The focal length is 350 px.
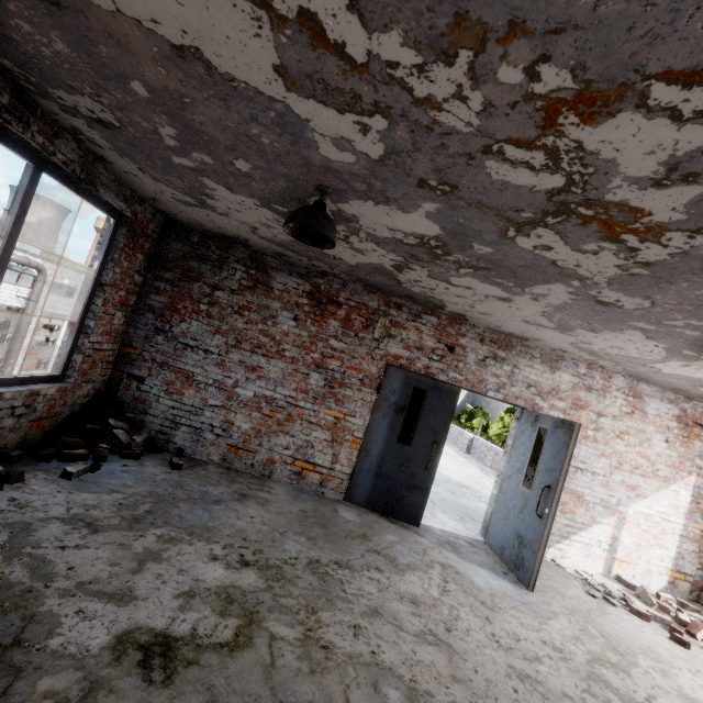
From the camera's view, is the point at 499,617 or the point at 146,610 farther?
the point at 499,617

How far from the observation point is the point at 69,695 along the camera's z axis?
5.66 ft

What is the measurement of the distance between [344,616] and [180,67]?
392 centimetres

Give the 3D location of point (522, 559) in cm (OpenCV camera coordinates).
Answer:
(224, 273, 461)

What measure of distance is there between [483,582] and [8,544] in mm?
4586

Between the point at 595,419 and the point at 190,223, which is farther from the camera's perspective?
the point at 595,419

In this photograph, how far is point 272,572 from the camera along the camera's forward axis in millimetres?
3139

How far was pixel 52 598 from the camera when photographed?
2213 millimetres

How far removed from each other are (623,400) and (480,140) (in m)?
5.88

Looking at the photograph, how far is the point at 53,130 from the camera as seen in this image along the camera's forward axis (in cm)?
306

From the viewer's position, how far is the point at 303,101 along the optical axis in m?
1.84

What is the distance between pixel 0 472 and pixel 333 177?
3741 millimetres

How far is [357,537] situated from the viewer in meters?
4.30

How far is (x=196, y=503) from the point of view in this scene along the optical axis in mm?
3891

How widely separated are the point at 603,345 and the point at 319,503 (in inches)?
169

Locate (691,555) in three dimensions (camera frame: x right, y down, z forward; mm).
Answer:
(5644, 3383, 5836)

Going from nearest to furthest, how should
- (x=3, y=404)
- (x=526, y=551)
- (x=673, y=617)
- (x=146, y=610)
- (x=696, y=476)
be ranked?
(x=146, y=610) → (x=3, y=404) → (x=526, y=551) → (x=673, y=617) → (x=696, y=476)

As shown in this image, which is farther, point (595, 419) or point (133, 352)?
point (595, 419)

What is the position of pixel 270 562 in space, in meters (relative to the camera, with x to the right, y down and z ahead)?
(-0.75, 1.97, 3.27)

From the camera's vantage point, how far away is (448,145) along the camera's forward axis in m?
1.82

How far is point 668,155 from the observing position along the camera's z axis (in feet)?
4.82

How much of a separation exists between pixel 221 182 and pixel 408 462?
14.3 ft

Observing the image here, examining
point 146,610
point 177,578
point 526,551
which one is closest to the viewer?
point 146,610
